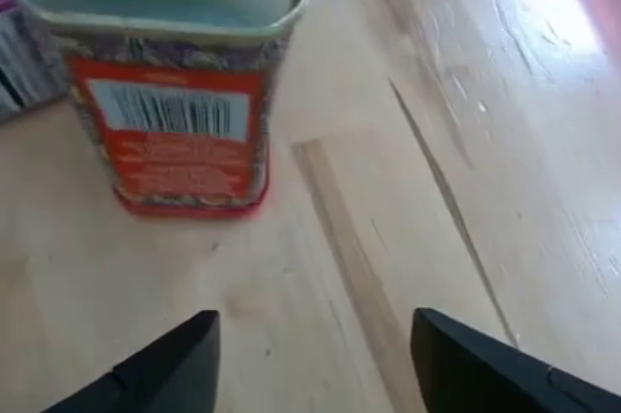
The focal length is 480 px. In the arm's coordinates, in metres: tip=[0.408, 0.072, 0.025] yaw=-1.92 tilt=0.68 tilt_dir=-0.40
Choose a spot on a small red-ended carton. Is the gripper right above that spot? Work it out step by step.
Small red-ended carton: at (174, 52)
Spot straight below the gripper: (311, 351)
Gap right in the picture ≈ -0.031 m
Gap up in the picture ≈ 0.041 m
Picture right, in the arm's axes = (cos(yaw), sin(yaw)) = (cos(-1.92), sin(-1.92)) = (-0.342, -0.940)
Picture up, in the arm's axes = (-sin(yaw), cos(yaw)) = (0.940, -0.342)
Move = gap right · picture right + gap up · picture up = -0.031 · (-0.342, -0.940) + 0.041 · (0.940, -0.342) = (0.049, 0.015) m
Target = tip + move = (0.408, 0.072) + (0.049, 0.015) = (0.457, 0.087) m
Length of the move = √(0.049² + 0.015²) = 0.051 m
Lined up (within 0.02 m)? 0.051 ≥ 0.02, so no
